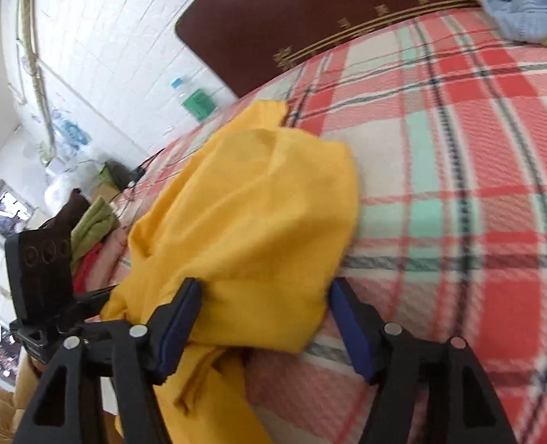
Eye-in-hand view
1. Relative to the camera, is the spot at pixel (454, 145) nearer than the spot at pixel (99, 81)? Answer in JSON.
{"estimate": true}
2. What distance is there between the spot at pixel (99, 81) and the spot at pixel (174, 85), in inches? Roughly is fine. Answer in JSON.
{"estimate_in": 16}
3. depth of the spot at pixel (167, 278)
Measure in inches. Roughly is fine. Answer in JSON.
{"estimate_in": 6}
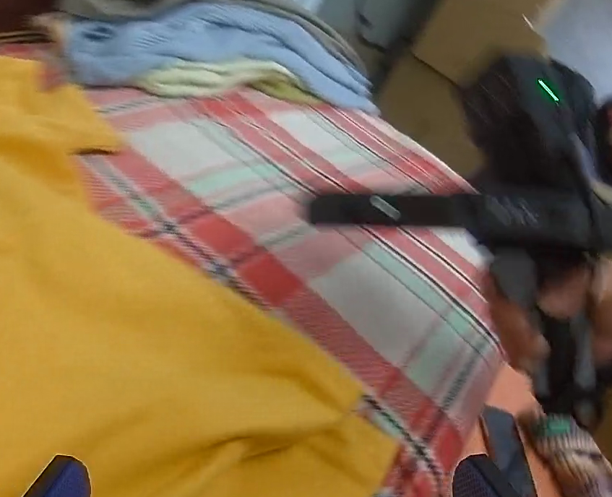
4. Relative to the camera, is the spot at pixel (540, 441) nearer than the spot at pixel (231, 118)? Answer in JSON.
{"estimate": false}
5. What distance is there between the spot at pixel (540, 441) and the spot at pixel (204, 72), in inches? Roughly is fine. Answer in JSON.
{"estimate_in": 25}
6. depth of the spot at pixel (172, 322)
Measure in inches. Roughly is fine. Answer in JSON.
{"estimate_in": 8}
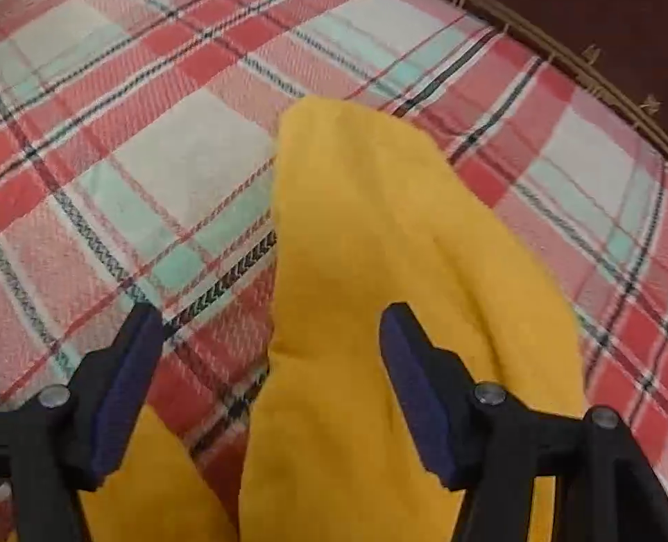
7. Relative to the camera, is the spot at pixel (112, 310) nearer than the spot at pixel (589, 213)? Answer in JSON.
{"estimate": true}
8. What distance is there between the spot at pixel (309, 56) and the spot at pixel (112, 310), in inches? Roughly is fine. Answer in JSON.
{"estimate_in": 8}
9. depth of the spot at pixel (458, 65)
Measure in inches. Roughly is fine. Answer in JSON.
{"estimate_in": 12}
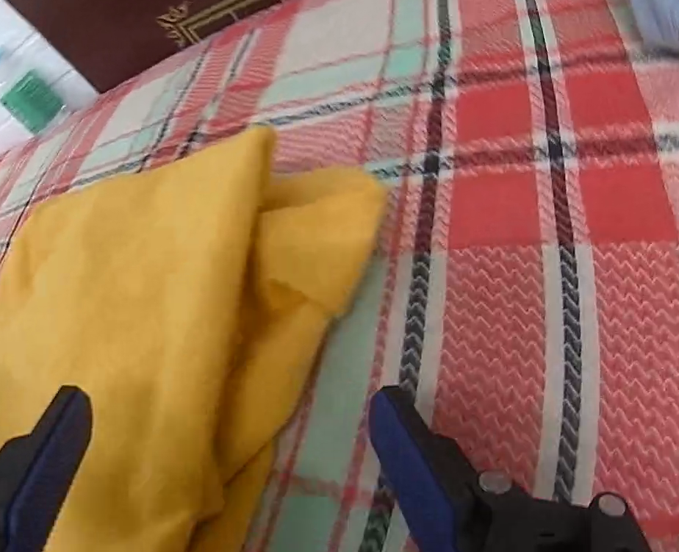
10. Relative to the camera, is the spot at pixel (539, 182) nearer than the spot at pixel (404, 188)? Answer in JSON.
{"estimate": true}
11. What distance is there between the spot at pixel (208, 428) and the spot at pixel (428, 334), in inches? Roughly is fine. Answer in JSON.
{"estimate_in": 3}
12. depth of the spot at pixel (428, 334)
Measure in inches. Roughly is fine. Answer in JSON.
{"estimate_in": 5}
